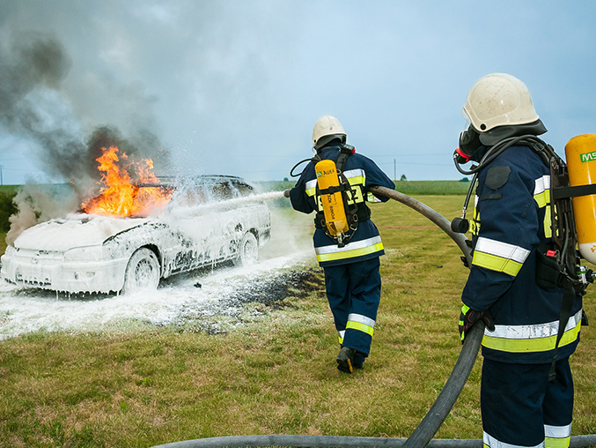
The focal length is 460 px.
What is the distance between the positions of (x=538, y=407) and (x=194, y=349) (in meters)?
3.19

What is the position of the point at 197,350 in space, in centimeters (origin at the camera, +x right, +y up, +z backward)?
(-98, -123, -449)

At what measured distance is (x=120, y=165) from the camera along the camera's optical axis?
9434 mm

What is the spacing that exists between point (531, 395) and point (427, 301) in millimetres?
4209

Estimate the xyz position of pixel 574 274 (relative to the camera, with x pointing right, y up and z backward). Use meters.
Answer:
(1.27, -0.23, -2.15)

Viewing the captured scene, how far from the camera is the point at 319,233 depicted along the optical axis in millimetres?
4297

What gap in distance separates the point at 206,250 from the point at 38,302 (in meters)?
2.42

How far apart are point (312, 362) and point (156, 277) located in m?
3.22

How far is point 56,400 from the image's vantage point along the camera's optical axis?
3.46 metres

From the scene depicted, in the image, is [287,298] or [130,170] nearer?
[287,298]

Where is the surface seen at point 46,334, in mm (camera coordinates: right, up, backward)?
(-2708, -1188, -4941)

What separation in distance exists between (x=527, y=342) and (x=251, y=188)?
7.24m

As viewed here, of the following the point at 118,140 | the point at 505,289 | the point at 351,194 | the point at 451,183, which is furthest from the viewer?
the point at 451,183

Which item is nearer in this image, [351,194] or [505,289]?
[505,289]

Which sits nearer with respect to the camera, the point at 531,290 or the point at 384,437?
the point at 531,290

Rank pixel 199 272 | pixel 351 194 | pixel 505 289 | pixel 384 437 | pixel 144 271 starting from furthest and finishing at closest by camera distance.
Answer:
pixel 199 272, pixel 144 271, pixel 351 194, pixel 384 437, pixel 505 289

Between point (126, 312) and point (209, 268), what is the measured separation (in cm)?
291

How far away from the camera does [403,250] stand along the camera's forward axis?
36.5ft

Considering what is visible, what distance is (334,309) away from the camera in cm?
425

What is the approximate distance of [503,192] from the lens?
206cm

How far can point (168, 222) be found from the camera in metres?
6.66

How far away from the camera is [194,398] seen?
137 inches

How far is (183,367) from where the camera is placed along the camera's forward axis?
13.3 feet
